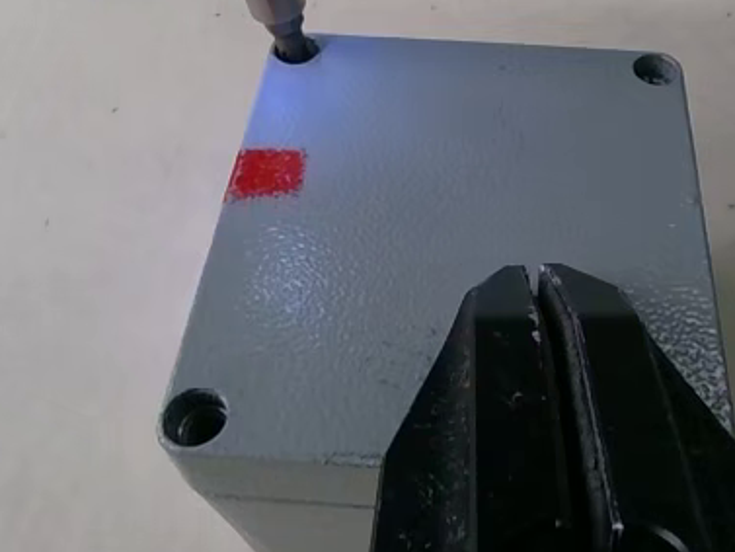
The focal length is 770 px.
### which of the point at [700, 272] and the point at [117, 428] does the camera see from farther away
The point at [117, 428]

### Depth comparison between the point at [244, 318] and the point at [193, 162]: which is farther?
The point at [193, 162]

### Calculate the distance from the point at [168, 38] to the point at [219, 428].
15.0cm

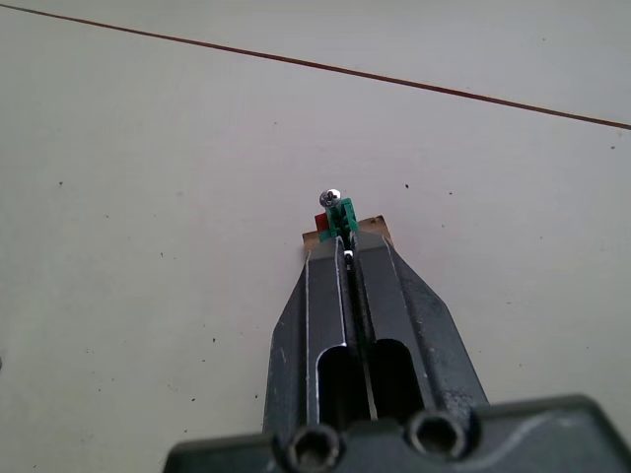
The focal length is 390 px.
### which of the point at [609, 383] and the point at [333, 138] does the camera see from farther away
The point at [333, 138]

### Depth comparison between the point at [191, 342] and the point at [417, 122]: which is farther?
The point at [417, 122]

### Calculate the distance from the point at [609, 383] to the point at [191, 342].
10.2cm

